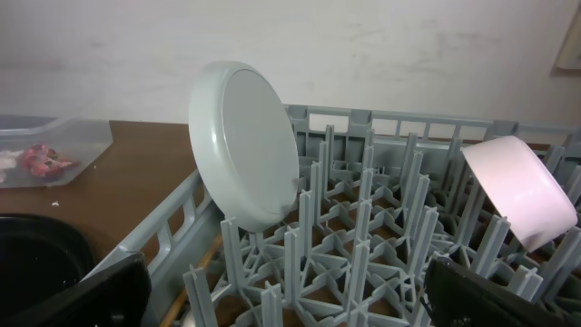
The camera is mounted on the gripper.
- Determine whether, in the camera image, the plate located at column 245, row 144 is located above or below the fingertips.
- above
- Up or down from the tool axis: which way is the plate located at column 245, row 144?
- down
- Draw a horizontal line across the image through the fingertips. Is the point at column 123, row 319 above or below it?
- below
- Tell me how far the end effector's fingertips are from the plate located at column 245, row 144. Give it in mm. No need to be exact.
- 190 millimetres
